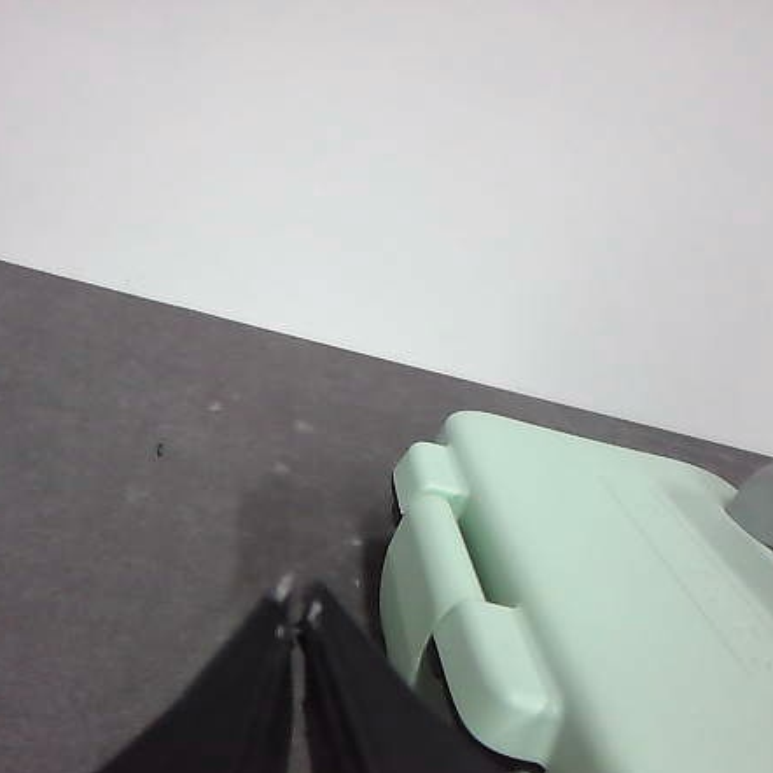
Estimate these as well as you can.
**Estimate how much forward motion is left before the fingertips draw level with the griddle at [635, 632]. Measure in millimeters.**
123 millimeters.

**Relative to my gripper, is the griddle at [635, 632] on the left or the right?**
Right.

